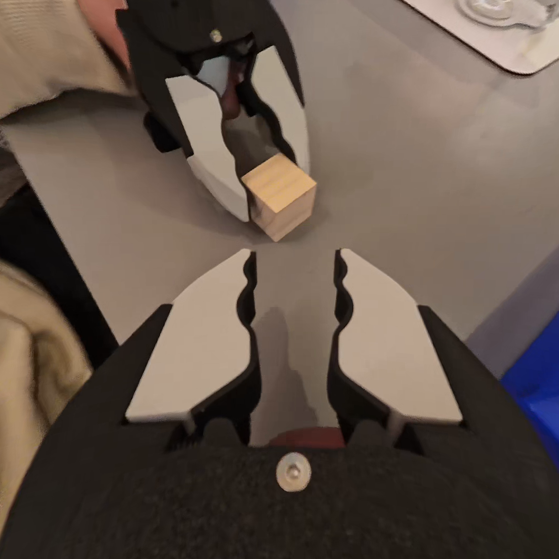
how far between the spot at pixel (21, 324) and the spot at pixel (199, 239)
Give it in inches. 7.1in
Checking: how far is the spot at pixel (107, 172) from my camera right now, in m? 0.246m
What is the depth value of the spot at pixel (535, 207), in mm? 242mm
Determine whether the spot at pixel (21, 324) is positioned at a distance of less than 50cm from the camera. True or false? true
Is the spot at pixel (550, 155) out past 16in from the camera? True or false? false
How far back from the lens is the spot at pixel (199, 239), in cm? 22.4cm
